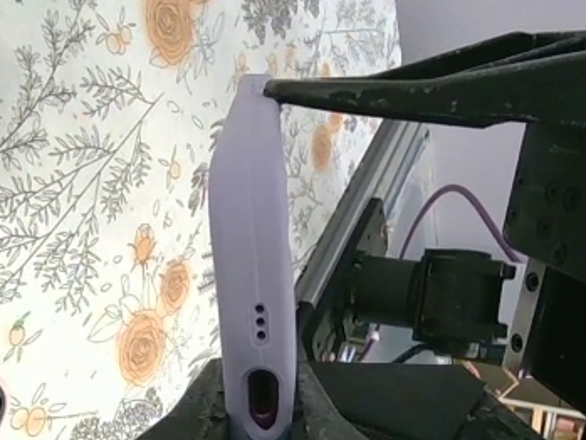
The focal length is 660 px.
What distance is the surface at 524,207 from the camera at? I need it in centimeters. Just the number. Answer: 19.5
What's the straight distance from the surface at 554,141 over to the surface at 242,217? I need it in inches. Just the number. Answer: 4.7
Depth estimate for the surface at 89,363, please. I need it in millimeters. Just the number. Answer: 305
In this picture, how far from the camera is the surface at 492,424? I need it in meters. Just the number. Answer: 0.171
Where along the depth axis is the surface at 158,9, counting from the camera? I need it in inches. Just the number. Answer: 13.4
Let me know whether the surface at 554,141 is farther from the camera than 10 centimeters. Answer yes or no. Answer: yes
